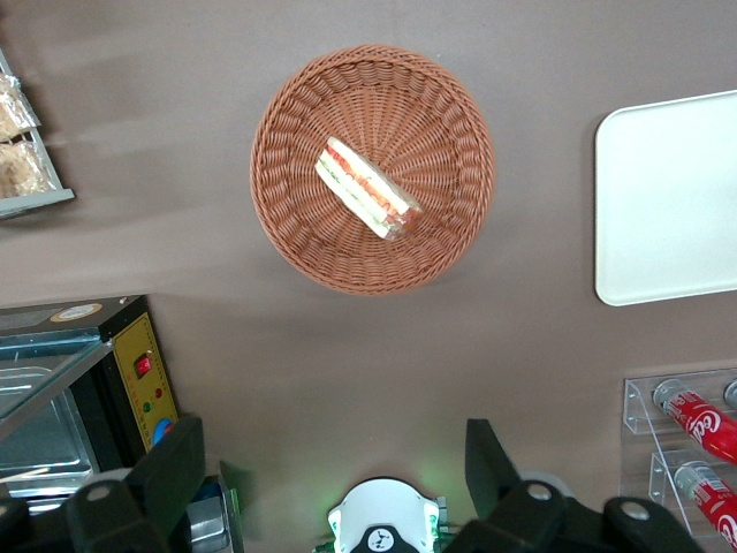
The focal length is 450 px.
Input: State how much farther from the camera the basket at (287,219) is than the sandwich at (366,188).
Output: 8.3 cm.
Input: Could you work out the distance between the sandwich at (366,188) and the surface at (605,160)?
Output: 32.3 cm.
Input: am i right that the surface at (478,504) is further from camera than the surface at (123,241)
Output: No.
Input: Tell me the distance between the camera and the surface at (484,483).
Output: 12.2 cm.
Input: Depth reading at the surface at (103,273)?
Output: 63.9 cm.
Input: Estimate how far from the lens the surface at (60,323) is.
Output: 56.3 cm.
